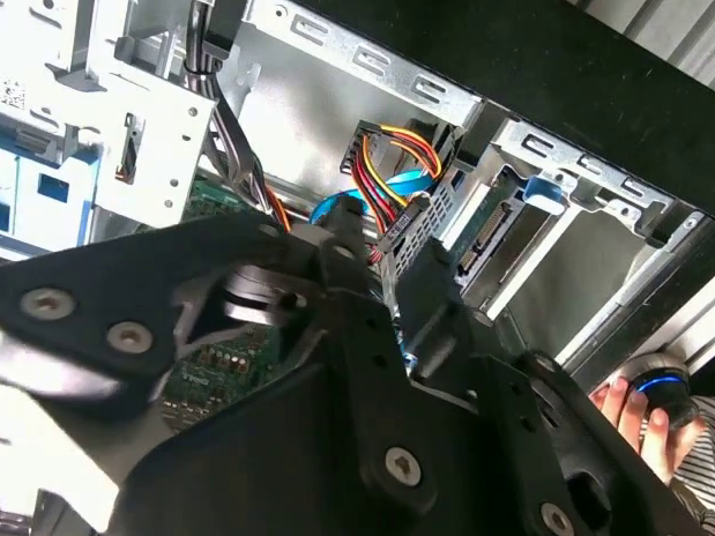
the point at column 642, row 147 range from camera	16.6 cm
camera-to-point at column 277, row 86 distance	31.9 cm
farthest of the point at column 92, row 114 and the point at column 106, row 321	the point at column 92, row 114
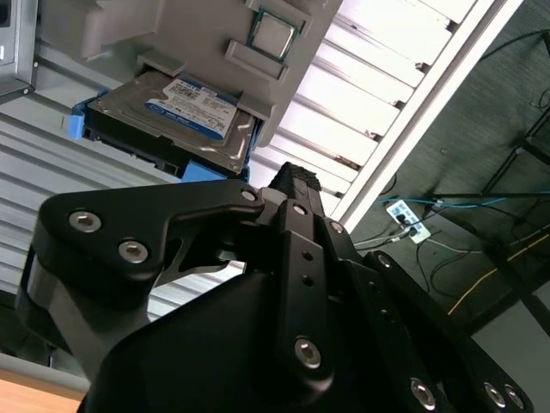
the point at column 446, row 188 range from camera	133.2 cm
camera-to-point at column 472, row 382 distance	7.8 cm
farthest of the point at column 169, row 122 and the point at column 371, row 17	the point at column 371, row 17
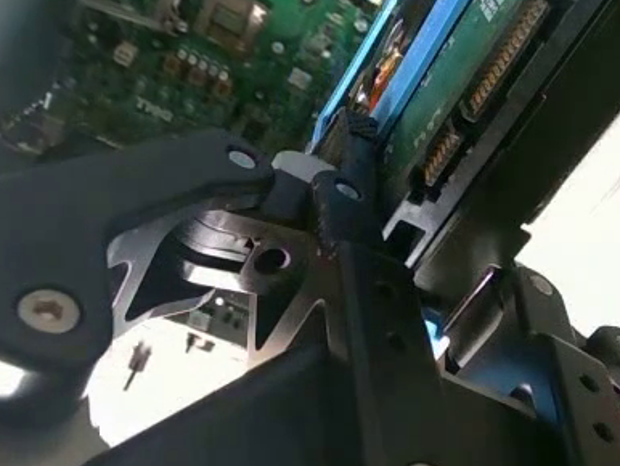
the point at column 60, row 52 range from camera	43.7 cm
camera-to-point at column 277, row 270 distance	11.1 cm
farthest of the point at column 408, row 450 and the point at column 615, row 71	the point at column 615, row 71
